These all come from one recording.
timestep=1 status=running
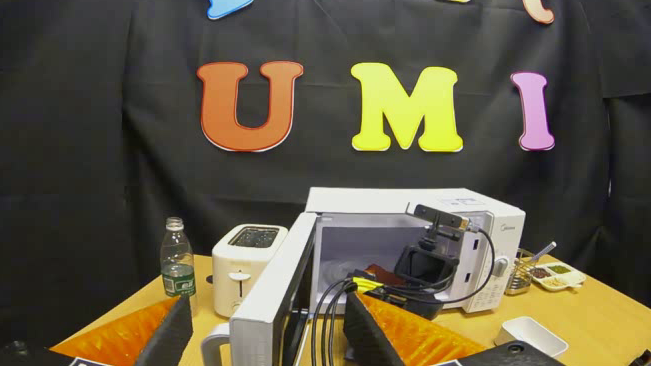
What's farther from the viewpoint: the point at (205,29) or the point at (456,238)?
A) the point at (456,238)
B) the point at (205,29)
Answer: B
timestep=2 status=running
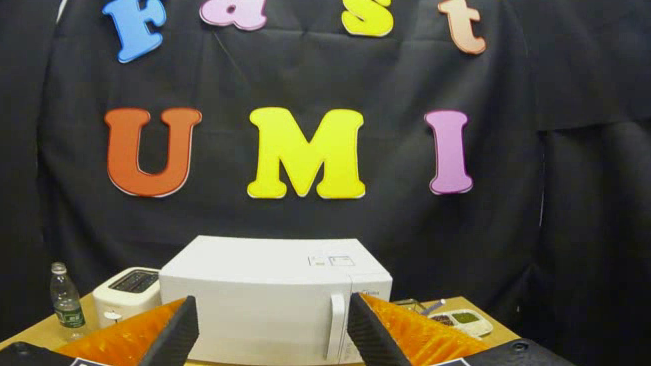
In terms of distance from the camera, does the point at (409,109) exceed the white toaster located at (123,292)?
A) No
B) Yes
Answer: B
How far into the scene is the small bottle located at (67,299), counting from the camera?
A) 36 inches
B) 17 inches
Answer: B
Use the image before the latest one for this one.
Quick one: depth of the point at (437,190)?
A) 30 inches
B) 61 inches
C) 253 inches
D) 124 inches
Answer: A
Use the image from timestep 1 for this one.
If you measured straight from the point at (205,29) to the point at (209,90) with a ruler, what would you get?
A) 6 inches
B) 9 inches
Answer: B
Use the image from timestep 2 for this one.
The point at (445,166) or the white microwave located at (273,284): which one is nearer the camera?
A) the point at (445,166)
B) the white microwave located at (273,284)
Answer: B
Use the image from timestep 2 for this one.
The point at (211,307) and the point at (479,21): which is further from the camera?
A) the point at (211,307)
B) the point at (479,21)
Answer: B
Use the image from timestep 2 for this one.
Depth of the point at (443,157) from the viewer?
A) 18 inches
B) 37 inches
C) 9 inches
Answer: B
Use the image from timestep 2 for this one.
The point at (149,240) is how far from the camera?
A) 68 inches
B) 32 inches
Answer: B
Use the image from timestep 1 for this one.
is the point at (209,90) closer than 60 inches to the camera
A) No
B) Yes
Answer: B
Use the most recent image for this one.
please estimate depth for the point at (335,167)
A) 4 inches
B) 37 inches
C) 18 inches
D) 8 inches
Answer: B
